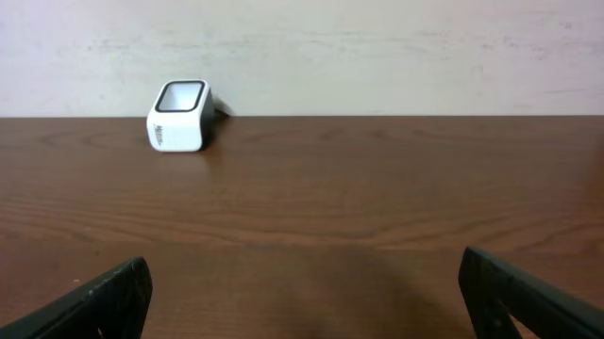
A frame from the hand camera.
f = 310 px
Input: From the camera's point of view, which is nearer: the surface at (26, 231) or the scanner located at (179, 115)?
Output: The surface at (26, 231).
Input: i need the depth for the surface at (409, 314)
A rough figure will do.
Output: 26 cm.
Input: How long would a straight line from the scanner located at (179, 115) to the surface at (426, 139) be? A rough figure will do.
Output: 40 cm.
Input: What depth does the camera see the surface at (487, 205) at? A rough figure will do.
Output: 37 cm.
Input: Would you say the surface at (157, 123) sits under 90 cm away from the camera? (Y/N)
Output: Y.
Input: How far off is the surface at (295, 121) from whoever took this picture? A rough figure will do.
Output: 59 cm.
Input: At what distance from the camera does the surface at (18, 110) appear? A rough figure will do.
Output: 66 cm.
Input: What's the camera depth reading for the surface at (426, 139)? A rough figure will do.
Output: 52 cm.
